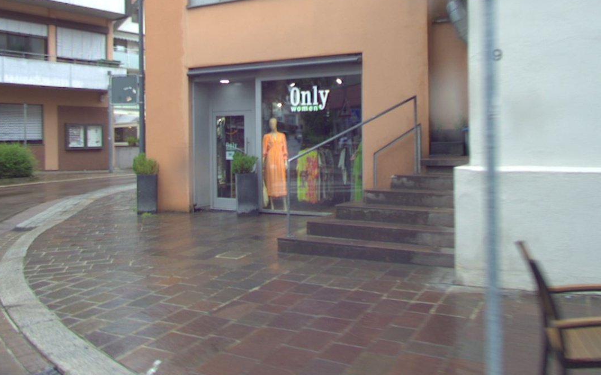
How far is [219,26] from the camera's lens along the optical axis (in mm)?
10914

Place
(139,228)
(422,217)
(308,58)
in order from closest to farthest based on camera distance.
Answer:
(422,217)
(308,58)
(139,228)

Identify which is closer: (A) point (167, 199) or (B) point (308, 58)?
(B) point (308, 58)

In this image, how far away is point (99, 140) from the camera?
2620cm

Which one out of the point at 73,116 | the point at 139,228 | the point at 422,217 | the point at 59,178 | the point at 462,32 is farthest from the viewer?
the point at 73,116

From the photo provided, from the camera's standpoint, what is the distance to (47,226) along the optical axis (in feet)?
33.3

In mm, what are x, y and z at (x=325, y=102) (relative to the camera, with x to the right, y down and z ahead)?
(444, -1512, 10241)

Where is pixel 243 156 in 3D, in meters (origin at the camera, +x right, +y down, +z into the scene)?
(-1.34, -0.70, 13.08)

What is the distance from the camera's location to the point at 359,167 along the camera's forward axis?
10301 millimetres

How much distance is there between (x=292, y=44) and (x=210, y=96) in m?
2.52

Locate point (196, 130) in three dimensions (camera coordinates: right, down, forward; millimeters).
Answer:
(-2185, -1158, 11522)

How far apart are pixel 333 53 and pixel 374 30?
805 millimetres

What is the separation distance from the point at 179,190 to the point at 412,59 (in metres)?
5.34

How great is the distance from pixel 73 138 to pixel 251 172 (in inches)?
683

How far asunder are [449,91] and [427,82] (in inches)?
20.6

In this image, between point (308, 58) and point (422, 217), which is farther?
point (308, 58)

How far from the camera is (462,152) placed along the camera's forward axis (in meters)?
9.26

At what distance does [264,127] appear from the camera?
10892 mm

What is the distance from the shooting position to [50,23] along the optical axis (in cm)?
2375

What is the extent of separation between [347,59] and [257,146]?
270cm

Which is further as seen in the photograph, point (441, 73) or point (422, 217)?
point (441, 73)

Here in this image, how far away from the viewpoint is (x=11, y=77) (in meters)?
21.1

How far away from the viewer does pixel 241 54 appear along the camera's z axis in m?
10.7
